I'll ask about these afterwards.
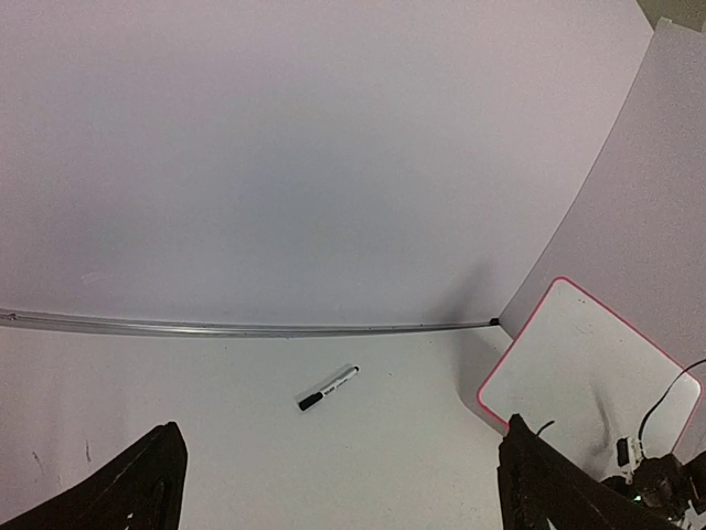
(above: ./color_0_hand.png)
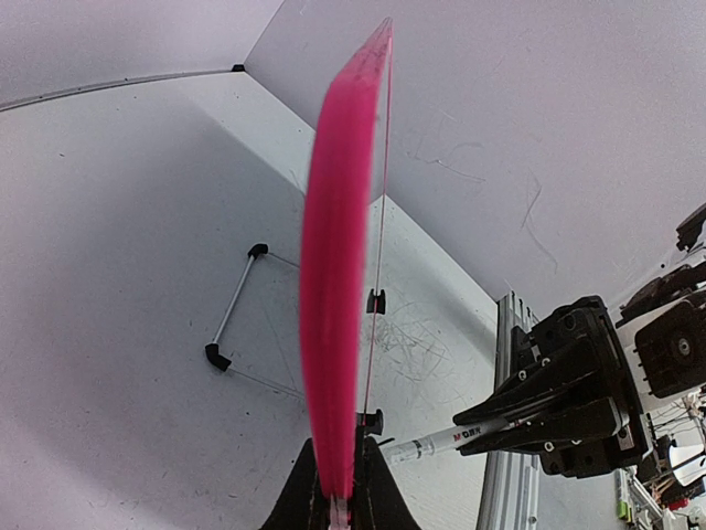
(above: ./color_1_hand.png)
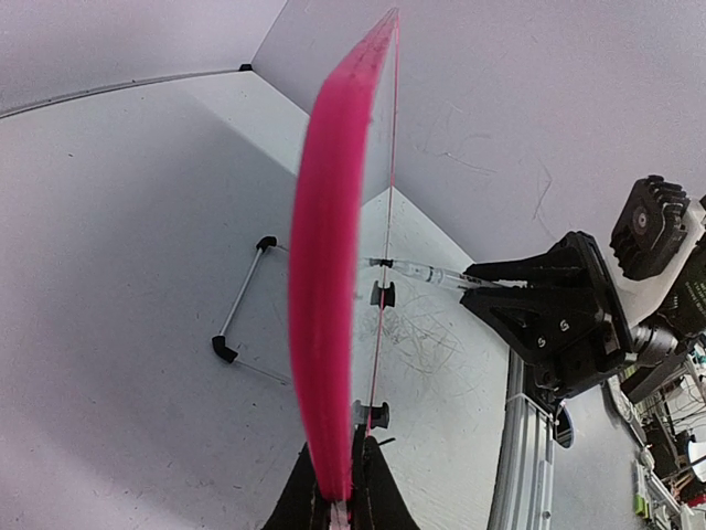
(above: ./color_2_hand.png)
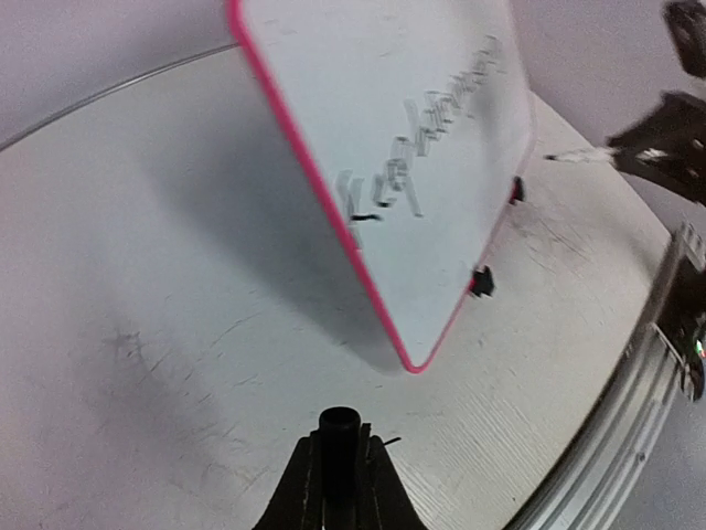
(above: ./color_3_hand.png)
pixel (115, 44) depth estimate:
42 cm
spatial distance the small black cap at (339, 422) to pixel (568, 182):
56 cm
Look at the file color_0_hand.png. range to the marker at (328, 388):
55 cm
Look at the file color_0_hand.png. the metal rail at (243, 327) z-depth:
61 cm
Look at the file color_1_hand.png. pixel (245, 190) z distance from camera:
46 cm
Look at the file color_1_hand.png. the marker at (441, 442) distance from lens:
15 cm
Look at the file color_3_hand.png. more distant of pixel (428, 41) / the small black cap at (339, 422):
pixel (428, 41)
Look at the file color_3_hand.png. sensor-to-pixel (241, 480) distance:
25 cm
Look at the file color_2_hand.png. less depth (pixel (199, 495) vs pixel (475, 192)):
pixel (199, 495)
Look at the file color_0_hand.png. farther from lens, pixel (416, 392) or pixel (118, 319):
pixel (416, 392)
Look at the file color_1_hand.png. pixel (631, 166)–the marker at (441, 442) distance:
68 cm
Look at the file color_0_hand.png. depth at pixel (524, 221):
81 cm
